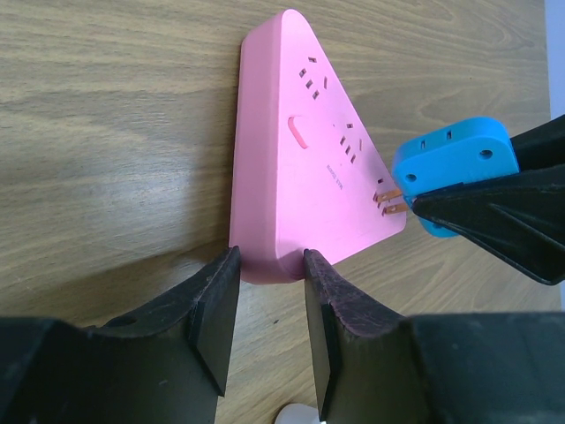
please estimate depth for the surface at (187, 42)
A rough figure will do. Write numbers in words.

One hundred sixty-seven millimetres

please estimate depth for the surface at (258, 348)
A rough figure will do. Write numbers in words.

One hundred ninety-three millimetres

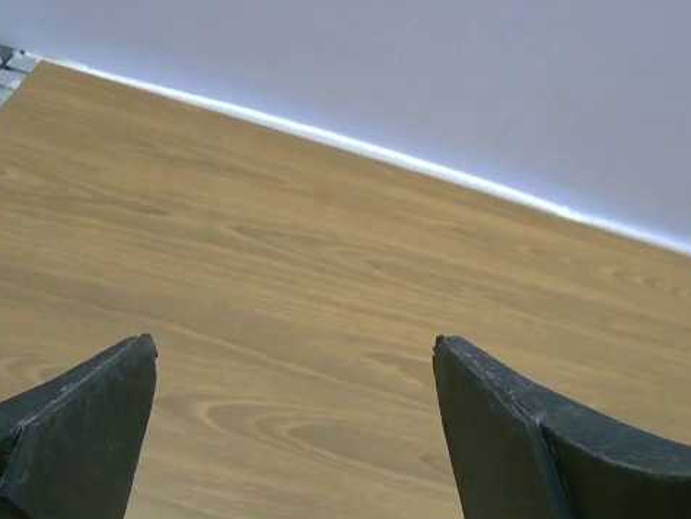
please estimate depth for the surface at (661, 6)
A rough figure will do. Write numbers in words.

Four hundred seventy millimetres

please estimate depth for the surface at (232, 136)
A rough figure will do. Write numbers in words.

Five hundred fifty-six millimetres

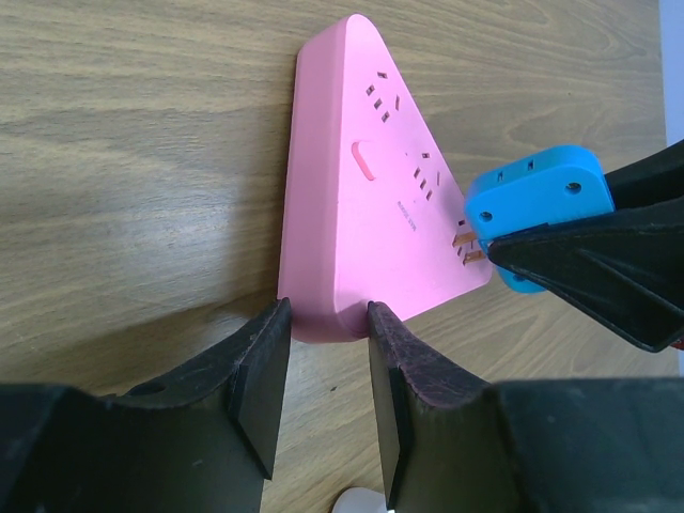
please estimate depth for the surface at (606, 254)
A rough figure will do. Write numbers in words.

One hundred sixty-seven millimetres

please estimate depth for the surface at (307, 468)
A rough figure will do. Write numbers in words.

One hundred ninety-two millimetres

